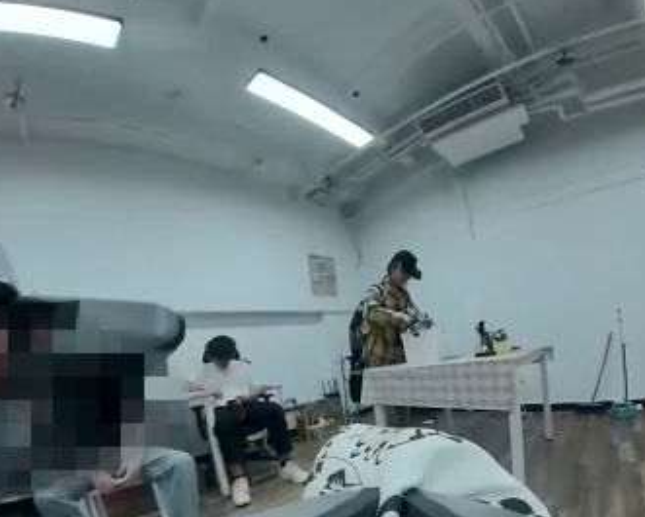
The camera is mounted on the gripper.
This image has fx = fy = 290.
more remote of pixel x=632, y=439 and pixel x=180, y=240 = pixel x=180, y=240
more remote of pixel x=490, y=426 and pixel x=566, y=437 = pixel x=490, y=426
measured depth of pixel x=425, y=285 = 3.52 metres
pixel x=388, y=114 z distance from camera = 3.29 metres
